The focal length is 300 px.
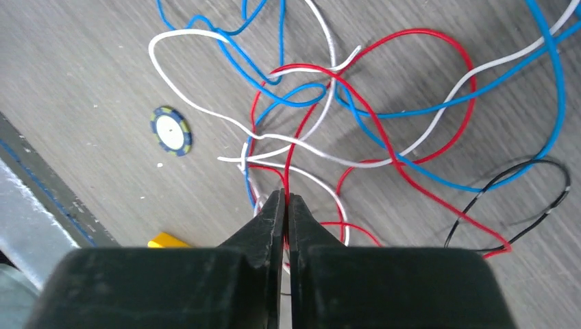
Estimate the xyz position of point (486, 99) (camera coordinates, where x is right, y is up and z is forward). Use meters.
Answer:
(0.083, 0.028, 0.125)

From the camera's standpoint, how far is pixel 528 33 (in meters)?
0.109

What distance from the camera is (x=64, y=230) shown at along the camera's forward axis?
441 mm

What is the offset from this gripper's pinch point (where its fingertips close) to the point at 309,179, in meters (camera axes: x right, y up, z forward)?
(0.014, 0.008, 0.039)

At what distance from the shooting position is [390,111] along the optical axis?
0.479 feet

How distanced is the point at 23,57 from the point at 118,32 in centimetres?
15.3

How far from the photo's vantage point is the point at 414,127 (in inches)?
5.68

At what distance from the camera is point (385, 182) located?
16.5 cm

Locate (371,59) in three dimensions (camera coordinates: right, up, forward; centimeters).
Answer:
(3.8, 5.0, 13.9)

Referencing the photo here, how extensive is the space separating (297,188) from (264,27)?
98 millimetres

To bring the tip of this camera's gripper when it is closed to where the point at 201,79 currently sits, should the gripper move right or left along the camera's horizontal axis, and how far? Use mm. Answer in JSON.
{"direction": "left", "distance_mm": 56}

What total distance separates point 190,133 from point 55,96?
0.176 metres

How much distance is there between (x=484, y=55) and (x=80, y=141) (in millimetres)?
351

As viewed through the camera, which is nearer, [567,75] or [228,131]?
[567,75]

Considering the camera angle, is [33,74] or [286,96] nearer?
[286,96]

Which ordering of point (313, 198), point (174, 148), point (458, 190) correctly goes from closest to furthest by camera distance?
point (458, 190)
point (313, 198)
point (174, 148)

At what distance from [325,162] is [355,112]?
0.041 meters

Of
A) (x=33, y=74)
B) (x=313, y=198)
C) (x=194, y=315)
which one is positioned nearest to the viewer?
(x=194, y=315)

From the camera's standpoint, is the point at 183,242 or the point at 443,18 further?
the point at 183,242

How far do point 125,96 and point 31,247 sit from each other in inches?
21.49

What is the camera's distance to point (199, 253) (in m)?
0.034

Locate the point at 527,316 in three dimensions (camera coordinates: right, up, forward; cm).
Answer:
(12.9, -8.3, 16.1)

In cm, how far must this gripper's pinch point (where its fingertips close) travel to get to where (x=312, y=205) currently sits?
5.1

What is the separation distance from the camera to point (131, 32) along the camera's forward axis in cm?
20.2

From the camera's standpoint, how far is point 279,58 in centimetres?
16.1

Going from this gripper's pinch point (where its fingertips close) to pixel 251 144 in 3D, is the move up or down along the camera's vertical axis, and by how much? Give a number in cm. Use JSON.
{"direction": "up", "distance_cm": 3.1}

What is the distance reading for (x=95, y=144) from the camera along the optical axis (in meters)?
0.293
